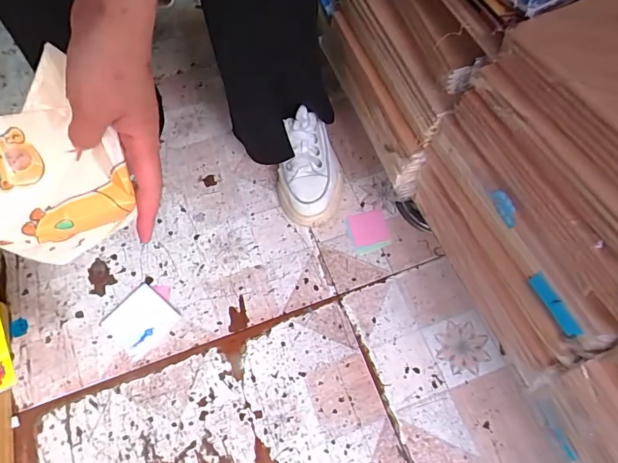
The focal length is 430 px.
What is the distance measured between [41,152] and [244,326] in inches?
13.78

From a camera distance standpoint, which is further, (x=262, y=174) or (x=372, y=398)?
(x=262, y=174)

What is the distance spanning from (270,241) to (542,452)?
44.2 cm

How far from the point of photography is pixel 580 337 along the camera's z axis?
14.23 inches

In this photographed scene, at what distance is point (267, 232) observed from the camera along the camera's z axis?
2.166 feet

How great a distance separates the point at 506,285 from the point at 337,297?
243 mm

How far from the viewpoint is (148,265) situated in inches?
25.13

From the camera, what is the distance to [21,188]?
32.2 centimetres

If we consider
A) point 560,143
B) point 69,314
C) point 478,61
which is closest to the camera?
point 560,143

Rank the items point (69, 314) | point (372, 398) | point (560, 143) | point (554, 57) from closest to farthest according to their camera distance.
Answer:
point (560, 143)
point (554, 57)
point (372, 398)
point (69, 314)

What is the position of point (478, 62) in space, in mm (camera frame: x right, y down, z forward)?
(157, -157, 402)

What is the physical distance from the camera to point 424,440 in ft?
1.737

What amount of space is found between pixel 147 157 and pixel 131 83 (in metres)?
0.055

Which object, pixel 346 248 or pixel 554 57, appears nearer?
pixel 554 57

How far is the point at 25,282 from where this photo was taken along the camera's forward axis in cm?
63.1

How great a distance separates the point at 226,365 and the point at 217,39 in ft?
1.299

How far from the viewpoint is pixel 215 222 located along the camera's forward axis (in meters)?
0.669

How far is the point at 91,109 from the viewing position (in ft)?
0.912

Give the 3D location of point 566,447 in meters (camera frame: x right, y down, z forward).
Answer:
(0.263, 0.221, 0.441)

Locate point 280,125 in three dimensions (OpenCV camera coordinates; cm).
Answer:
(-3.6, -13.3, 54.2)

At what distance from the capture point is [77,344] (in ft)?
1.941

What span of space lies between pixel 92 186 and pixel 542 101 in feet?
1.239

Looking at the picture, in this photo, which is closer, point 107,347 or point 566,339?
point 566,339
